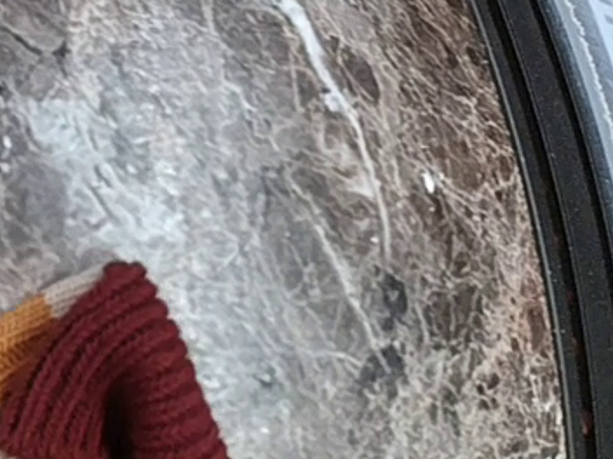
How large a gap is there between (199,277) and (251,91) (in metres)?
0.04

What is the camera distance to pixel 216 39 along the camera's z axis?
0.13 m

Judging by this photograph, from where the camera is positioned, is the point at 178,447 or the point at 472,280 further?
the point at 472,280

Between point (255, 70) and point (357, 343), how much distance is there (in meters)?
0.06

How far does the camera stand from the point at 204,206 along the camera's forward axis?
116 mm

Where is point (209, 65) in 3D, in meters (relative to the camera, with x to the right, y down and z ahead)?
(-0.020, -0.035, 0.124)

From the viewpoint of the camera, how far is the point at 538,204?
6.99 inches

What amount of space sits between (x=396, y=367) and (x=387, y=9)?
0.315ft

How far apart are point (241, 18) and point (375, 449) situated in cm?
10.1

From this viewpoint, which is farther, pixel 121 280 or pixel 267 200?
pixel 267 200

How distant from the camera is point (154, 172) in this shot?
11.2 centimetres

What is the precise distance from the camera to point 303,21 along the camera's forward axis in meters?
0.14

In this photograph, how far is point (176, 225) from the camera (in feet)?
0.37

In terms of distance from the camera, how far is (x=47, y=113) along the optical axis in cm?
10.3

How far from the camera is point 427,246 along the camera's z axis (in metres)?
0.15

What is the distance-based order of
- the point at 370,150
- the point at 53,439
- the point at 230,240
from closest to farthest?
1. the point at 53,439
2. the point at 230,240
3. the point at 370,150

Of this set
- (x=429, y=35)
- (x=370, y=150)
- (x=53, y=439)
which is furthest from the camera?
(x=429, y=35)

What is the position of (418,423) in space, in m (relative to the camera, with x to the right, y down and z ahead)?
(0.027, 0.045, 0.134)

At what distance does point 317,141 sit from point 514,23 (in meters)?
0.11

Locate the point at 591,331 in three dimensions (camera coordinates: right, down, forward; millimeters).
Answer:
(95, 32, 181)

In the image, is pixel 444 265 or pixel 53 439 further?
pixel 444 265

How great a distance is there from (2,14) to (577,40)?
0.20 metres

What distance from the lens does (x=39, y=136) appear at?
0.10 metres
